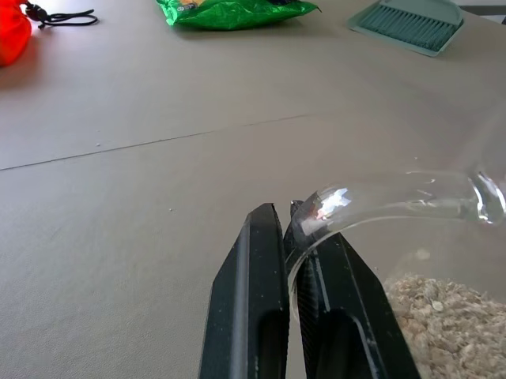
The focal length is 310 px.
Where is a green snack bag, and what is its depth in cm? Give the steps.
Location: (218, 15)
Endpoints: (165, 15), (303, 15)
Size in the image = 303 - 165 = 138 px
Actual size ≈ 17.7 cm
Depth = focal length × actual size / size in the image = 310 × 17.7 / 138 = 39.8 cm
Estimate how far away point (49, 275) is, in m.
0.135
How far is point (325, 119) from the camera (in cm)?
25.1
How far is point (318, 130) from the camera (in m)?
0.238
